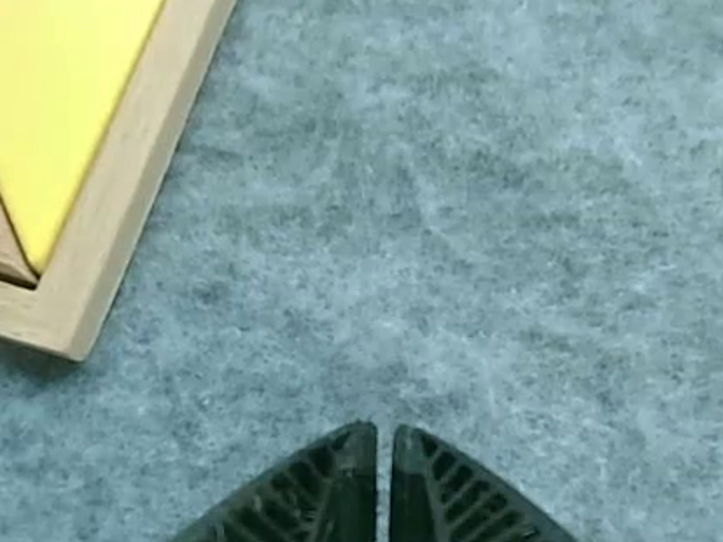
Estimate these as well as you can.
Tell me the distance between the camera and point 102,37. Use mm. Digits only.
162
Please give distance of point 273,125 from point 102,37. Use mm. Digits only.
37
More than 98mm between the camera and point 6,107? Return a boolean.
True
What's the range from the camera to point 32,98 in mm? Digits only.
159
